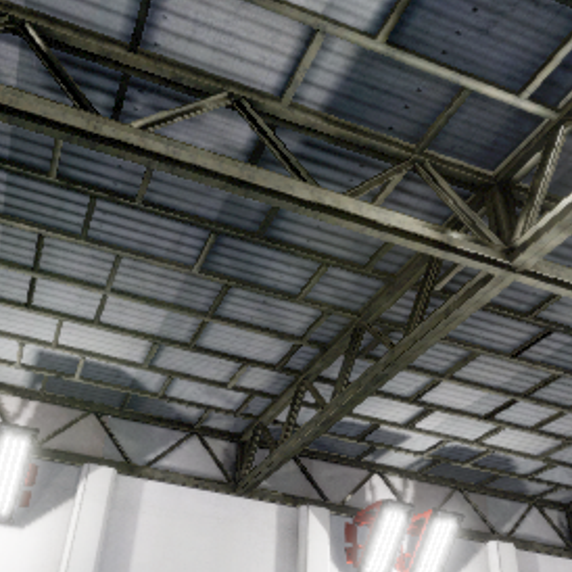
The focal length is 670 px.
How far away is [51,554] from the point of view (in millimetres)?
10308

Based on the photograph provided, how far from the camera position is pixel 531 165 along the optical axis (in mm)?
6560

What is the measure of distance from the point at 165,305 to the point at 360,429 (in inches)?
194

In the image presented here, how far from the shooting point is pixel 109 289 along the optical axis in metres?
8.75

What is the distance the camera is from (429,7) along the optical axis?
542 cm

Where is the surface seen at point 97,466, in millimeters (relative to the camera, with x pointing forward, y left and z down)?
(11068, 3190, 3031)

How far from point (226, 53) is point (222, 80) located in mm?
279

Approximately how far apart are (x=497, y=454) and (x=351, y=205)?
873cm

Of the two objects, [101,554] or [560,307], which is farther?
[101,554]

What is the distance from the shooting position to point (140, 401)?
11731mm

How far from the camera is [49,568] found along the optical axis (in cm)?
1019

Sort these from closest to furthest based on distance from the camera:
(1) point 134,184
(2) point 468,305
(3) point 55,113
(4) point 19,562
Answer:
1. (3) point 55,113
2. (2) point 468,305
3. (1) point 134,184
4. (4) point 19,562

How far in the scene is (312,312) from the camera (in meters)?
9.13

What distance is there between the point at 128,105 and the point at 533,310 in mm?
5690

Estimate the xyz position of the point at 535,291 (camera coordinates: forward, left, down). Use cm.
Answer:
(853, -310, 7)

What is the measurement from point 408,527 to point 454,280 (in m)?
5.61

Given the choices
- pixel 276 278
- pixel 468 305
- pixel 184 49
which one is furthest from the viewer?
pixel 276 278

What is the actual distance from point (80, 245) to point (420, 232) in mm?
4292

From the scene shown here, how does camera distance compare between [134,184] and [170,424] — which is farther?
[170,424]

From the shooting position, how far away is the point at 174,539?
11178 millimetres

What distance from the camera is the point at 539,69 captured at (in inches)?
230

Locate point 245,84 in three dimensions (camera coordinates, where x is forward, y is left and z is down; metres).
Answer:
(6.09, 0.38, -1.84)

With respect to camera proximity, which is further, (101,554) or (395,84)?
(101,554)
